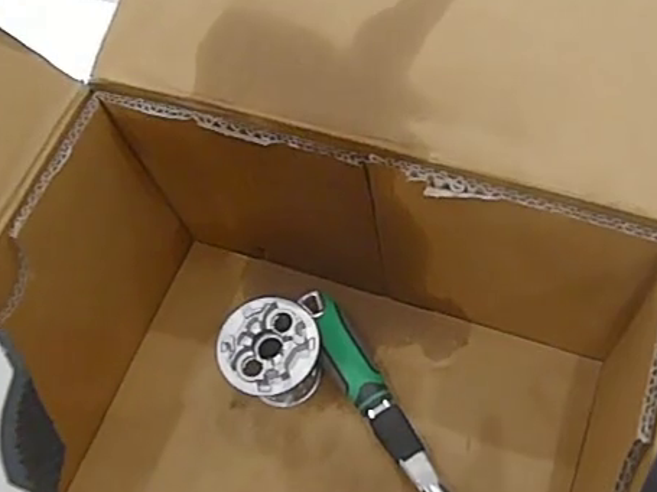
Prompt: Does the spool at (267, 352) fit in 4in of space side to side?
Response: Yes

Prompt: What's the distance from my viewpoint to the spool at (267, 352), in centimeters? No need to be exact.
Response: 40cm.

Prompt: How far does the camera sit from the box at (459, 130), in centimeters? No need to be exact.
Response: Close to 31cm.

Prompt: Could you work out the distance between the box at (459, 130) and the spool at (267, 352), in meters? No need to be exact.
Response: About 0.17m.

